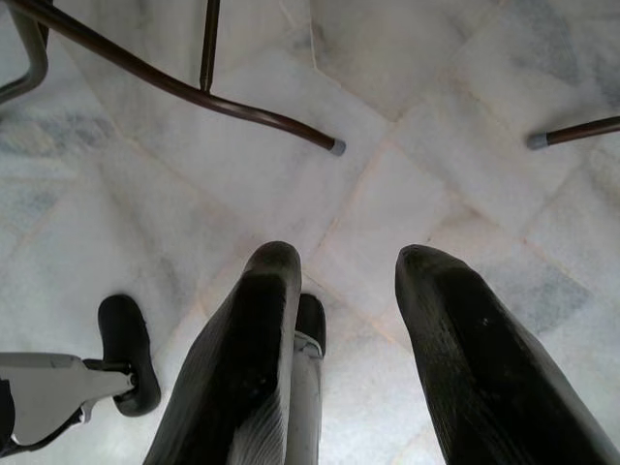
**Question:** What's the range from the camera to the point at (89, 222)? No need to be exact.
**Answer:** 68 centimeters.

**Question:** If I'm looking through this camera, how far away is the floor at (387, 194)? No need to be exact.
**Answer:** 66 centimeters.

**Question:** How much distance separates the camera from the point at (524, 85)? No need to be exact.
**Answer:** 67 centimeters.

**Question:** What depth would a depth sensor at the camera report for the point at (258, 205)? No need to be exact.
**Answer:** 67 centimeters.

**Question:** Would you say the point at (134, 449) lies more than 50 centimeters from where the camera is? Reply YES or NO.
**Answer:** YES.

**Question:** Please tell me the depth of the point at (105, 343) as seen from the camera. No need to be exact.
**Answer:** 63 centimeters.

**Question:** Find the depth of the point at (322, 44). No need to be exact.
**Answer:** 69 centimeters.

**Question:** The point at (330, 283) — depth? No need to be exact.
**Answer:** 65 centimeters.

